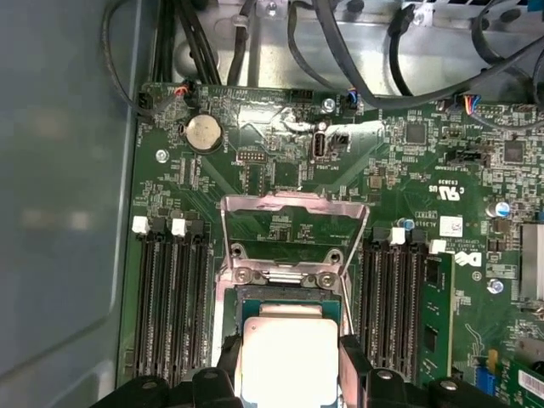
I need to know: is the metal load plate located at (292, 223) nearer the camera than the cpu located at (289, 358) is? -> Nope
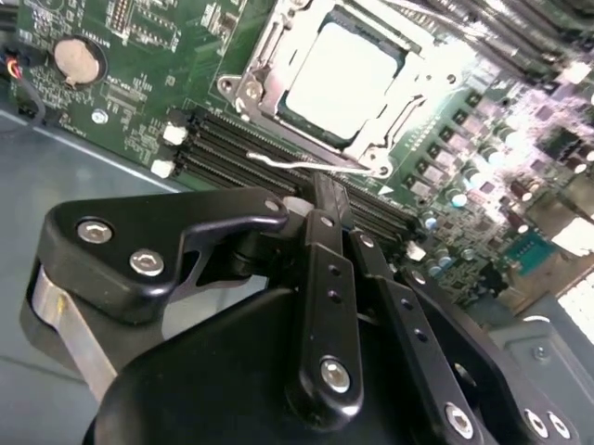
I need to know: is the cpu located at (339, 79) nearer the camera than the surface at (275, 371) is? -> Nope
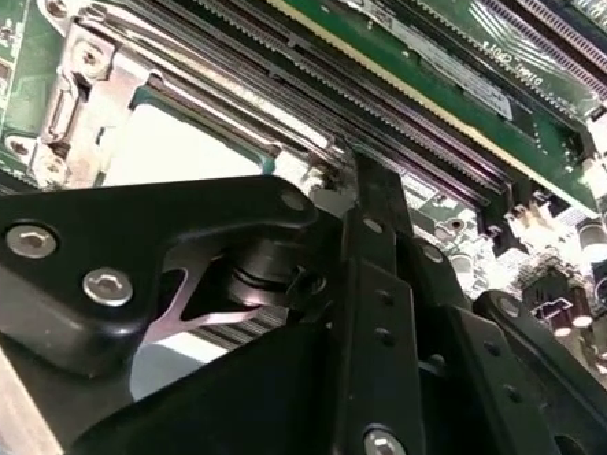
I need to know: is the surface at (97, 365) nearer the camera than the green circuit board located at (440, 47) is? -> Yep
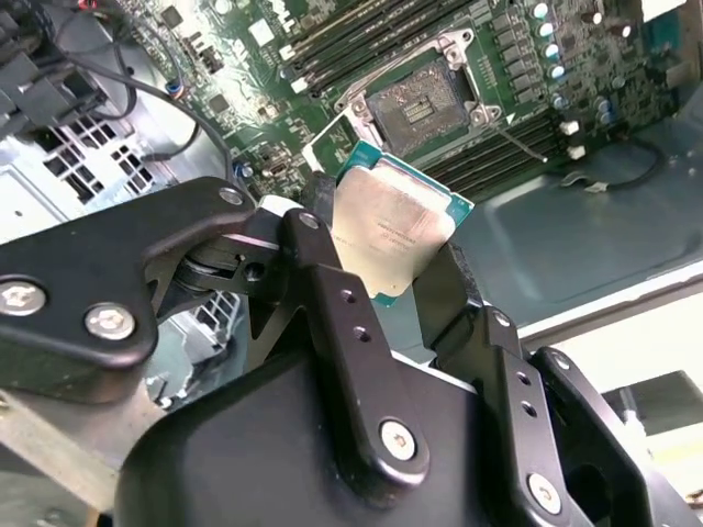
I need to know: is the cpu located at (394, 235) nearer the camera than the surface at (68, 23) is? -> Yep
